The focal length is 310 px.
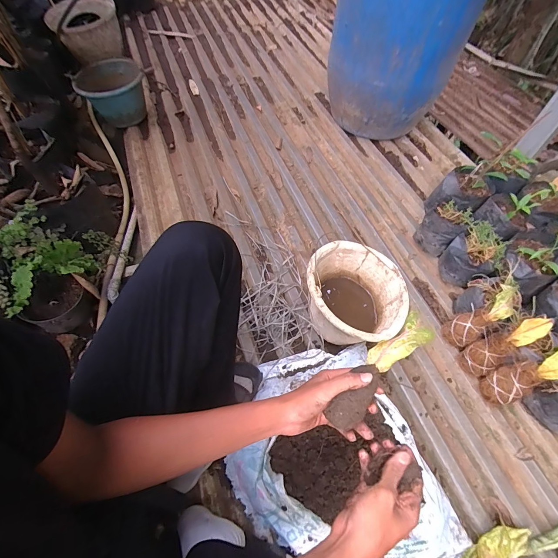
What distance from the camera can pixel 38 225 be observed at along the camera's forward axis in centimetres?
78.5

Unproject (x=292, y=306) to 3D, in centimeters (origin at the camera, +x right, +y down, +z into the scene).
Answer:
(3.7, 7.3, 83.9)

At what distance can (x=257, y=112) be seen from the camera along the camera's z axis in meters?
1.36

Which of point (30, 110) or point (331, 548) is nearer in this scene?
point (331, 548)

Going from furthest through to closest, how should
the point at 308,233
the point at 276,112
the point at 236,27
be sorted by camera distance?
1. the point at 236,27
2. the point at 276,112
3. the point at 308,233

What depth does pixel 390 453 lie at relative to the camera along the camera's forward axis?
407 mm

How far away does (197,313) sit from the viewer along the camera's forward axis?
1.399 ft

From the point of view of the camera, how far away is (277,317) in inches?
32.39

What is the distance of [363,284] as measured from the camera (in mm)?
834

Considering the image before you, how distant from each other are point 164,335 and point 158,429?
117 millimetres

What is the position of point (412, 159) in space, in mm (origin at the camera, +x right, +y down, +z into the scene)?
(539, -484, 1261)

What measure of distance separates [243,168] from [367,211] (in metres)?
0.49

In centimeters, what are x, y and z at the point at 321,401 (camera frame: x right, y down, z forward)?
(5.4, 15.6, 39.8)

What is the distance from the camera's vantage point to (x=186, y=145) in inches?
48.60

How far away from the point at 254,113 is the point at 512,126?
115.0 centimetres

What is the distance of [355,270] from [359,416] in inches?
18.79

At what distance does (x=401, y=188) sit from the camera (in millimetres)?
1170

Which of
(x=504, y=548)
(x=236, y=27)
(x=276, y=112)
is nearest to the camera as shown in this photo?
(x=504, y=548)

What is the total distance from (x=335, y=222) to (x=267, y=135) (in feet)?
1.72

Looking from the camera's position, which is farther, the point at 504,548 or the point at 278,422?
the point at 504,548

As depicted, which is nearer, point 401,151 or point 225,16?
point 401,151

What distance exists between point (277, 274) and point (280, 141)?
0.66 meters

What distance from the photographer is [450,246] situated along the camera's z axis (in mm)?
901
